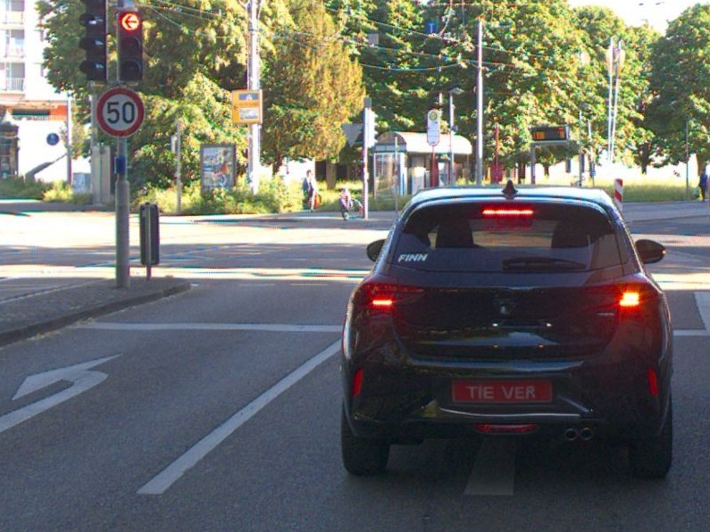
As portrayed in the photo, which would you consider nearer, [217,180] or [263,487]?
[263,487]

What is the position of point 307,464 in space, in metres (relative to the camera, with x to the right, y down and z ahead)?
(-0.24, 1.00, 7.80)

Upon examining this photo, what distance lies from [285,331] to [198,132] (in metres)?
47.6

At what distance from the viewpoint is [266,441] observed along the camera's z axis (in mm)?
8450

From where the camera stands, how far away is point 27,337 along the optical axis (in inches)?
529

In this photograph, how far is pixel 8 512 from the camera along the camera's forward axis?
6.83m

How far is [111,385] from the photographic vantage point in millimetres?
10697

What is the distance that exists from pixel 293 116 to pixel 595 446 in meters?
56.0

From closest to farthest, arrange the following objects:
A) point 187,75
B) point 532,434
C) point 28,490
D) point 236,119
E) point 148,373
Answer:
point 532,434
point 28,490
point 148,373
point 236,119
point 187,75

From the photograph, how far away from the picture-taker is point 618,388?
6.85 metres

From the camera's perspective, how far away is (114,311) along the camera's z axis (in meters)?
16.0

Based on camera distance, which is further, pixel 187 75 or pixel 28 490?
pixel 187 75

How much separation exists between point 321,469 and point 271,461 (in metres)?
0.38

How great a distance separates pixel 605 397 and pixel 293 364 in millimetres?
5113

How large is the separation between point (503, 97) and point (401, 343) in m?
69.6

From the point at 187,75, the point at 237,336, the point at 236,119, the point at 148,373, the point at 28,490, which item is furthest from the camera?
the point at 187,75

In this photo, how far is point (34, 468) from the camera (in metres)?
7.77

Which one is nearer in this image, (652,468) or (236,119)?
(652,468)

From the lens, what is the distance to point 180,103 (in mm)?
61683

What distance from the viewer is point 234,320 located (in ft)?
49.8

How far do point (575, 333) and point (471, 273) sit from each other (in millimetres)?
580

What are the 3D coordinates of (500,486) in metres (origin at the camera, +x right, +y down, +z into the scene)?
(0.70, 1.01, 6.93)

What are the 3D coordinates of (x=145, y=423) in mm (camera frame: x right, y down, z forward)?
(-1246, 902, 9051)
